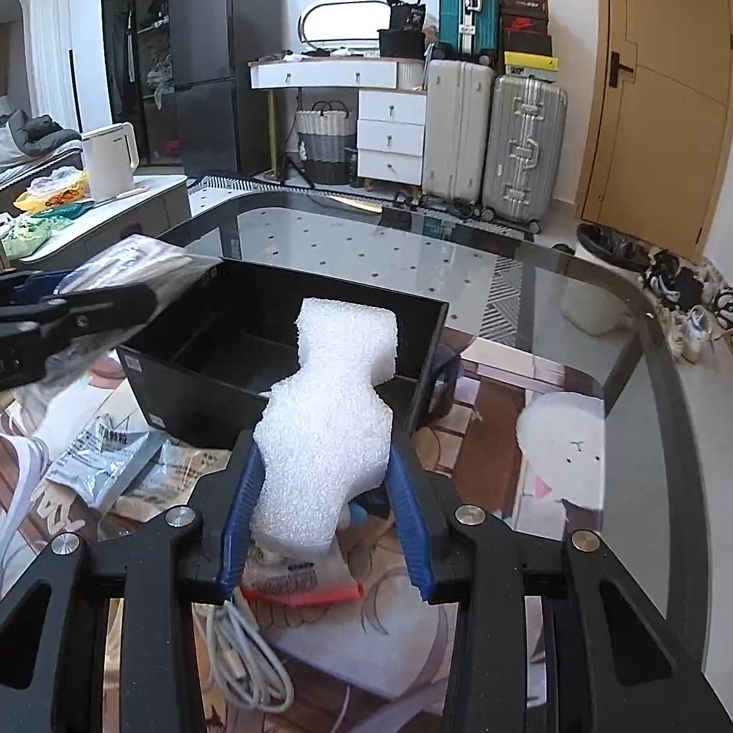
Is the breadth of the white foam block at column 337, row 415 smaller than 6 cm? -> Yes.
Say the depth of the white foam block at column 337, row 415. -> ~4.6 in.
